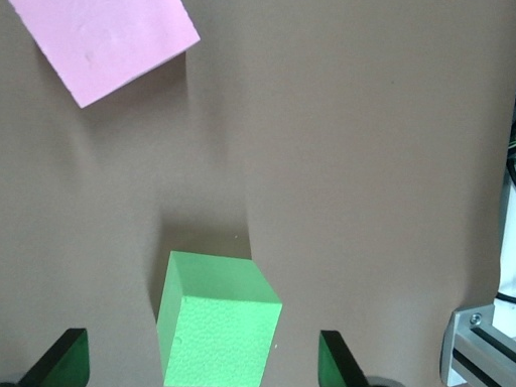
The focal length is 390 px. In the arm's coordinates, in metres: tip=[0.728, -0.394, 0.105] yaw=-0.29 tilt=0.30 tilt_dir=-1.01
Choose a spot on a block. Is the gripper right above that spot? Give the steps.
Block: at (219, 306)
Where the gripper would land: (184, 286)
Offset right in the image ≈ 0.017 m
Offset up in the image ≈ -0.009 m
Image right, in the arm's axes = (cos(yaw), sin(yaw)) = (cos(-0.29), sin(-0.29)) = (0.958, -0.286)
Image up, in the arm's axes = (-sin(yaw), cos(yaw)) = (0.286, 0.958)
Move = offset right * image right + offset up * image up = 0.017 * (0.958, -0.286) + (-0.009) * (0.286, 0.958) = (0.014, -0.013) m
Target = tip + move = (0.728, -0.394) + (0.014, -0.013) = (0.742, -0.407) m
Length of the move = sqrt(0.014^2 + (-0.013)^2) = 0.019 m
Lined up (within 0.02 m)? 0.019 < 0.02, so yes
